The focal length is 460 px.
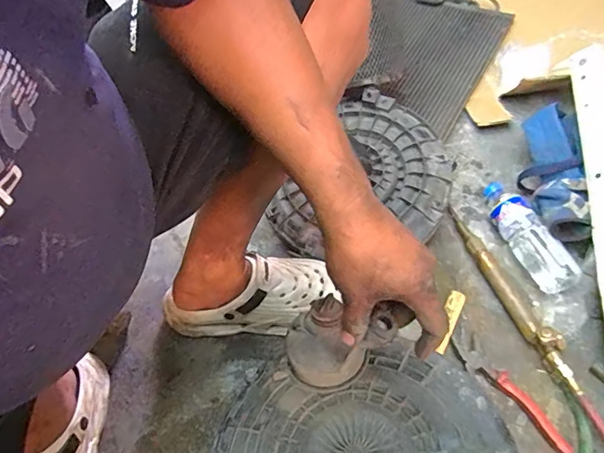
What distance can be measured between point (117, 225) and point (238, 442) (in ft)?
0.88

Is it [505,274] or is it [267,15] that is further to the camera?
[505,274]

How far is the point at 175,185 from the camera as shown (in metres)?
0.47

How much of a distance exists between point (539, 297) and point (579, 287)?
0.205 ft

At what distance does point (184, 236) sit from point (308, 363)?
44.2cm

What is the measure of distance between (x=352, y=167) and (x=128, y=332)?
52.9 cm

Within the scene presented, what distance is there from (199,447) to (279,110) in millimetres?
498

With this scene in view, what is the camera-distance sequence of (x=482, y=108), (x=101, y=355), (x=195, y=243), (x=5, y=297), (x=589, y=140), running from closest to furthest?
1. (x=5, y=297)
2. (x=195, y=243)
3. (x=101, y=355)
4. (x=589, y=140)
5. (x=482, y=108)

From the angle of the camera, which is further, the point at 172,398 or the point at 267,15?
the point at 172,398

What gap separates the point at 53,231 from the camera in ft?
0.95

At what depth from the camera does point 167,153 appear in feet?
1.50

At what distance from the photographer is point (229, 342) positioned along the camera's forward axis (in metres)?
0.70

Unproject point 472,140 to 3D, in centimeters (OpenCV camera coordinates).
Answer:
(34.5, -17.2, 93.7)

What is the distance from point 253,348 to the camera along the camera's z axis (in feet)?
2.28

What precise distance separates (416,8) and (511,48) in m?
0.27

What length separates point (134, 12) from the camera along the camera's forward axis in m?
0.45

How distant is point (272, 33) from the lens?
34.5 cm

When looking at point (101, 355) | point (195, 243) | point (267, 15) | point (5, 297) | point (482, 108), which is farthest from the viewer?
point (482, 108)

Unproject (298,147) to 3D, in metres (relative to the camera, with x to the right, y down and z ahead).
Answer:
(-0.003, -0.061, 0.359)

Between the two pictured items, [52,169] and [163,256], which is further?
[163,256]

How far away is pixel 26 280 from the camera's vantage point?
28.0 centimetres

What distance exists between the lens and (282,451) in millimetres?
453

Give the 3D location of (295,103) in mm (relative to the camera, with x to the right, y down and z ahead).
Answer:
(-5, -93, 352)
